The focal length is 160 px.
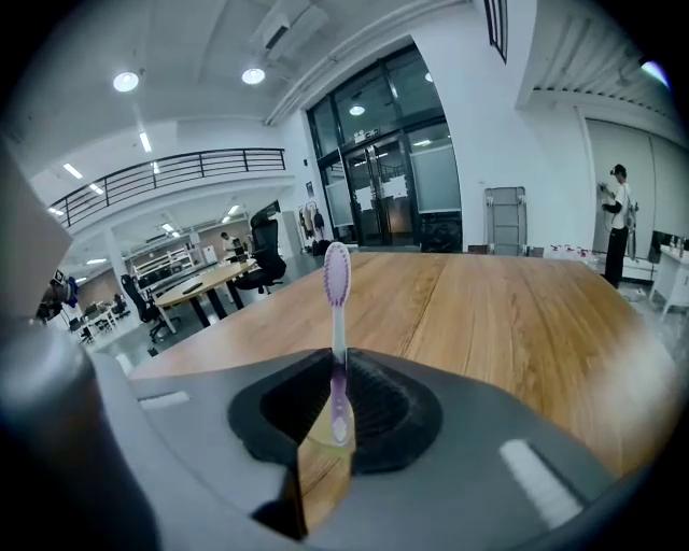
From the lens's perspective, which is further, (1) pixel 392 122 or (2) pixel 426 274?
(1) pixel 392 122

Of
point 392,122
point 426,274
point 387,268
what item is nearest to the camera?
point 426,274

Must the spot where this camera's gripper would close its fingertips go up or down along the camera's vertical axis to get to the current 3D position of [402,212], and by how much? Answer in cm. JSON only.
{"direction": "up", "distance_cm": 120.3}

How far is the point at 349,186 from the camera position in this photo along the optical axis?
3.62 m

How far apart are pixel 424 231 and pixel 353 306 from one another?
2.65 meters

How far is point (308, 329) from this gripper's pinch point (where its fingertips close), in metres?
0.21

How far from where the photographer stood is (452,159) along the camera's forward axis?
6.718 ft

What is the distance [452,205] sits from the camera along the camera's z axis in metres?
2.34

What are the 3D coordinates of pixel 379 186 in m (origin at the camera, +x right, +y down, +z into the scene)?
(0.786, -1.753, 3.151)

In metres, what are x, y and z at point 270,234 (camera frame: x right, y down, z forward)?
(-0.787, -0.394, 1.679)

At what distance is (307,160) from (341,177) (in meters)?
1.06

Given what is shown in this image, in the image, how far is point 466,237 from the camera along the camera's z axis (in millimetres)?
2166

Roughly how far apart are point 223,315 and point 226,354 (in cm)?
118.9

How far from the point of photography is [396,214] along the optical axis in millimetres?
3136

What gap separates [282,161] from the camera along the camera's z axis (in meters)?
4.21

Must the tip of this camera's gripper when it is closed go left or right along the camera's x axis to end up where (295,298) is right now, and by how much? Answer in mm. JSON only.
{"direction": "left", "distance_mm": 125}

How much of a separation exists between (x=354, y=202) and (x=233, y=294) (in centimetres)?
326.5

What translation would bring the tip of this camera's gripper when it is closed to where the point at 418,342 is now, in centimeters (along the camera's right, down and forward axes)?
(11.8, 5.4, 10.6)

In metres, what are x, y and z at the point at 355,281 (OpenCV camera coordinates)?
(0.040, 0.034, 0.475)

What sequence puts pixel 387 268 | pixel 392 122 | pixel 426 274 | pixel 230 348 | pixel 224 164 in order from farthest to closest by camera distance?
pixel 224 164, pixel 392 122, pixel 387 268, pixel 426 274, pixel 230 348

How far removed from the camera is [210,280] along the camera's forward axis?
0.99m

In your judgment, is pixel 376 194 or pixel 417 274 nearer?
pixel 417 274

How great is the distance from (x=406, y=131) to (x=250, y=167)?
3868 mm

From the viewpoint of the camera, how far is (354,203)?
374.2 centimetres

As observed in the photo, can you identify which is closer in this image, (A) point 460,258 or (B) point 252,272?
(A) point 460,258

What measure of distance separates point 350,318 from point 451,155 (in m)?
3.17

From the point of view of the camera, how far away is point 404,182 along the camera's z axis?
9.104 ft
